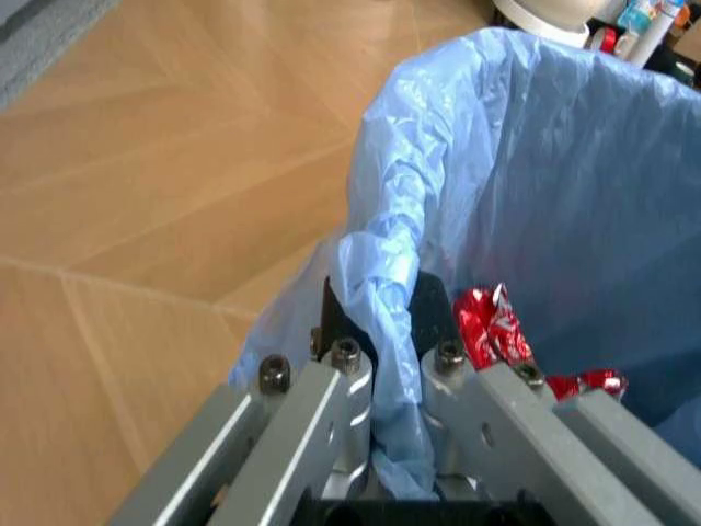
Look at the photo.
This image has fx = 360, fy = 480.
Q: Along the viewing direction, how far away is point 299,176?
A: Estimated at 0.667 meters.
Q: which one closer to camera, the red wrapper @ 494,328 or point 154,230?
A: The red wrapper @ 494,328 is closer to the camera.
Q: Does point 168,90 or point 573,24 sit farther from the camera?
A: Farther: point 573,24
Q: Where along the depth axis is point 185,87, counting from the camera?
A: 0.717 meters.
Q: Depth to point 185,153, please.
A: Looks like 0.621 meters.
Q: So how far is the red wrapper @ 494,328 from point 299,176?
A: 0.504 meters or so.
